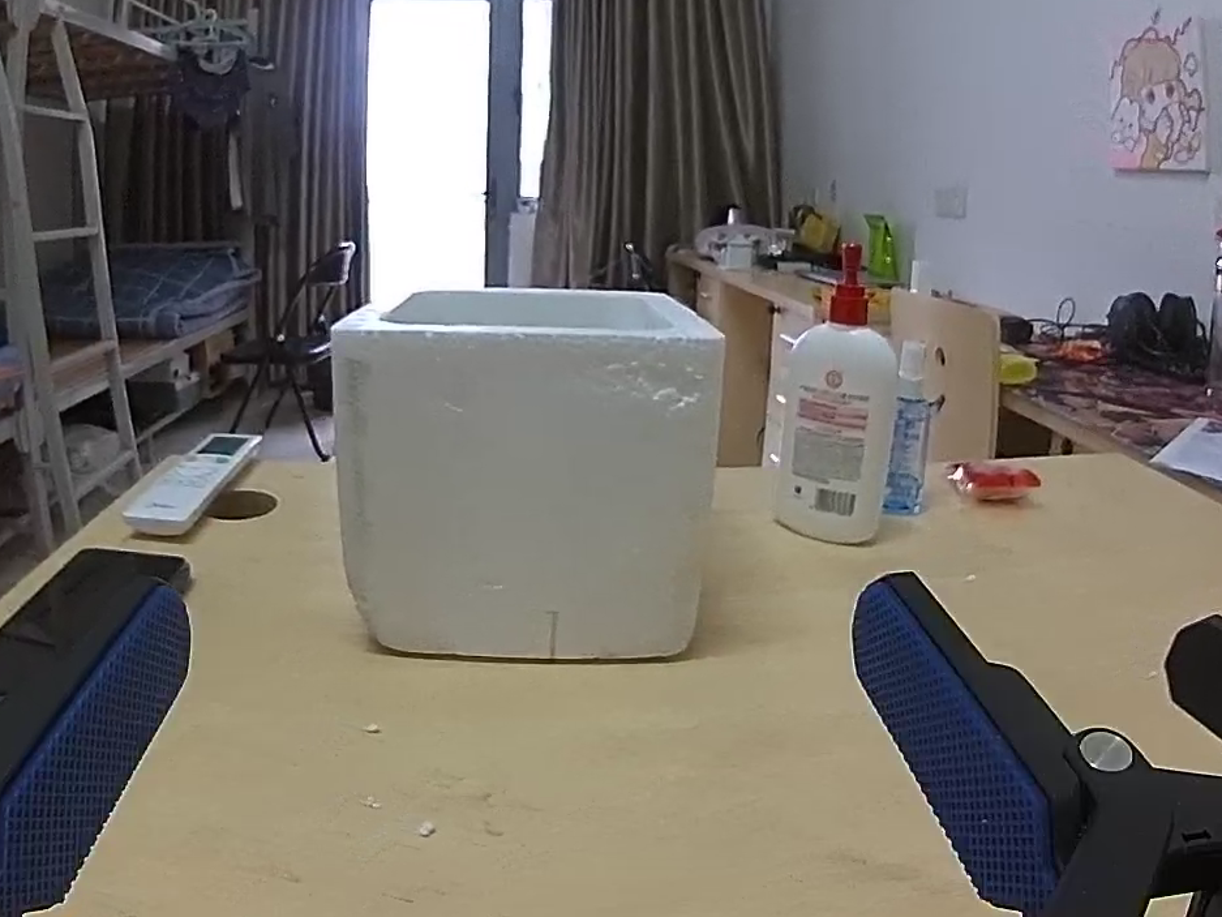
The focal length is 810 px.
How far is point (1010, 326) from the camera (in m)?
1.266
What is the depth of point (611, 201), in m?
3.605
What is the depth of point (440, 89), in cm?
374.5
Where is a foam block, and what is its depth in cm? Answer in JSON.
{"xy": [523, 441], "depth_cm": 34.0}
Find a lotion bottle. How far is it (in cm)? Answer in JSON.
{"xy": [841, 364], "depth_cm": 47.5}
